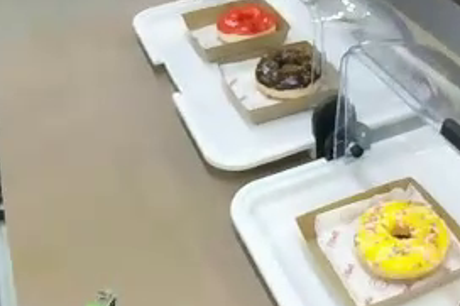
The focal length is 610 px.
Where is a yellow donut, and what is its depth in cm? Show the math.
Position in the image: (401, 239)
Edges: (355, 241), (449, 241)
Size in pixels = 449 − 355 = 94 px
Physical size ≈ 9.2 cm
Depth = focal length × physical size / size in pixels = 610 × 9.2 / 94 = 59.7 cm
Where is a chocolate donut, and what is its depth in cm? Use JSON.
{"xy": [288, 71], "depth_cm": 83.0}
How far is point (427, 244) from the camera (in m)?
0.57
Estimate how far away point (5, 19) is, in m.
3.21
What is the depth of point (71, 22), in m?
1.06
